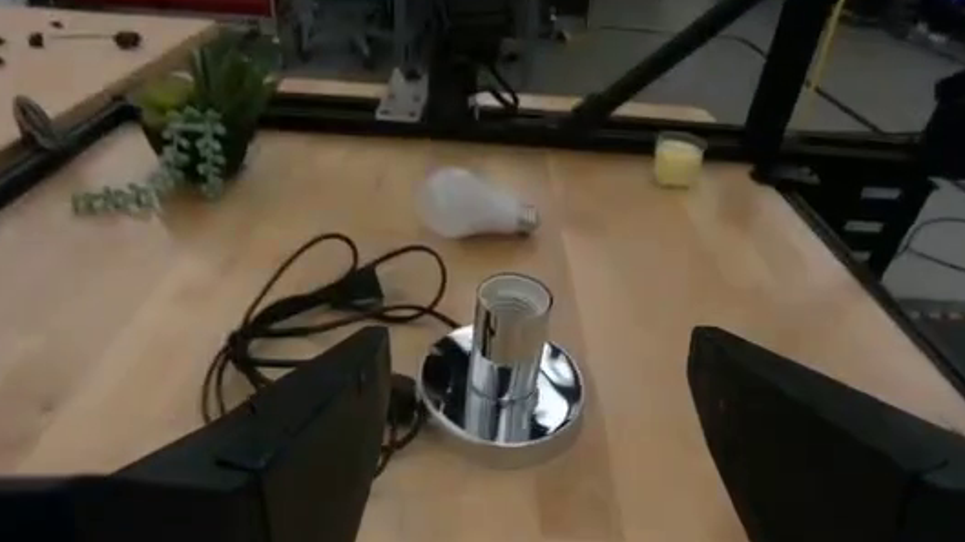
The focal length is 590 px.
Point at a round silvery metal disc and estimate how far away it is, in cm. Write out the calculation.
Position in the image: (517, 431)
Endpoints: (420, 383), (581, 416)
Apparent span = sqrt((581 - 420)^2 + (416 - 383)^2) = 164 px
Physical span ≈ 9.3 cm
Depth = focal length * physical span / apparent span = 590 * 9.3 / 164 = 33.5 cm
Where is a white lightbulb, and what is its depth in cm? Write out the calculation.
Position in the image: (466, 207)
Endpoints: (424, 187), (511, 233)
Apparent span = sqrt((511 - 424)^2 + (233 - 187)^2) = 98 px
Physical span ≈ 8.2 cm
Depth = focal length * physical span / apparent span = 590 * 8.2 / 98 = 49.4 cm
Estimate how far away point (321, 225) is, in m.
0.50
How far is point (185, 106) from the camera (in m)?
0.51
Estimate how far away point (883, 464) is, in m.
0.06
